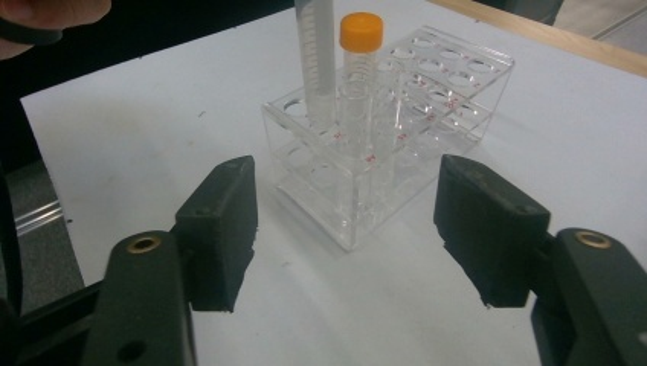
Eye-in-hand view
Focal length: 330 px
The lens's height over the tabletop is 189 millimetres.
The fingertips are 100 millimetres off the tabletop.
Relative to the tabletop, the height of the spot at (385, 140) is 68 millimetres.
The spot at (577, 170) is 0 millimetres above the tabletop.
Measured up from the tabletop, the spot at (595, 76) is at 0 millimetres.
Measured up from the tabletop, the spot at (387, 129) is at 68 millimetres.
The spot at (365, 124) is 69 millimetres above the tabletop.
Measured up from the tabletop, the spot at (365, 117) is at 69 millimetres.
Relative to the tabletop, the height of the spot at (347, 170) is 69 millimetres.
